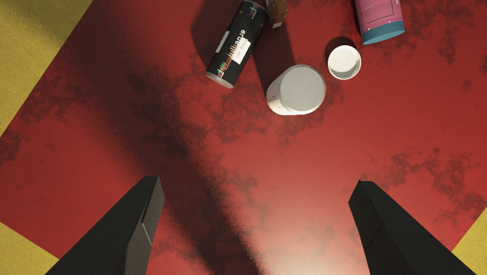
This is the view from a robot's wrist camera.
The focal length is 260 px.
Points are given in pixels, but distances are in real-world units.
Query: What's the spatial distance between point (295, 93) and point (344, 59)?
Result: About 18 cm
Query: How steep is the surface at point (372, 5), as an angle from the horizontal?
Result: About 44 deg
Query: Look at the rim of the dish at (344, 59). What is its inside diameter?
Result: About 6 cm
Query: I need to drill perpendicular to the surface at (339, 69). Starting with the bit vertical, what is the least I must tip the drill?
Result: About 0 deg
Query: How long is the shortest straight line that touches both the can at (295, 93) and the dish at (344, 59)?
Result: About 6 cm
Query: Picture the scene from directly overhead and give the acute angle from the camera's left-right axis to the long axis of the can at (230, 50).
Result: About 62 deg
